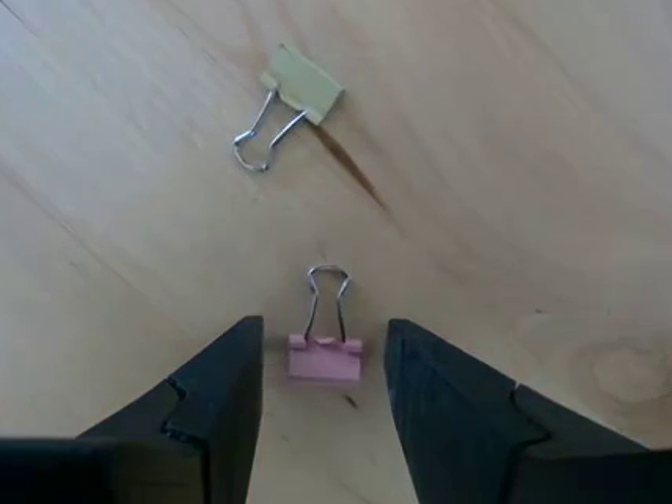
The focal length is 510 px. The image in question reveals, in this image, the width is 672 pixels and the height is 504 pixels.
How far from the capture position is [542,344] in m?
0.11

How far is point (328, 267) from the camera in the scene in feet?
0.34

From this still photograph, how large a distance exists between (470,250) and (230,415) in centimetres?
6.1

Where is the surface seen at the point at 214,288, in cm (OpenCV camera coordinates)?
(-2.5, 0.7, 10.1)

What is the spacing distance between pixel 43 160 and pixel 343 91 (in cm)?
6.1

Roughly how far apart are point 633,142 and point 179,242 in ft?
0.30

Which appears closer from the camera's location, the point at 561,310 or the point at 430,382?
the point at 430,382

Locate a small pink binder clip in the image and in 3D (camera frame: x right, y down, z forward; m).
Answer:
[325,354], at (-0.002, 0.021, 0.105)

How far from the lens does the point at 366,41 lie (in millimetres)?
98

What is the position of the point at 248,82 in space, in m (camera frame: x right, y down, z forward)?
(-0.017, -0.033, 0.097)

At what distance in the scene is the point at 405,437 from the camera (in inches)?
3.61

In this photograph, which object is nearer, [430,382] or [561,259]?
[430,382]

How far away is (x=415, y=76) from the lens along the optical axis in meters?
0.10

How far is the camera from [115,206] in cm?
9.7

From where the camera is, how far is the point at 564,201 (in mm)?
105

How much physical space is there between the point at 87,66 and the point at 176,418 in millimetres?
71

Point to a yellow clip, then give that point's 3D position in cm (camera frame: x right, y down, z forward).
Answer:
(284, 102), at (-1.0, -2.9, 9.9)

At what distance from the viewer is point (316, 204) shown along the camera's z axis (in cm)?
10.2
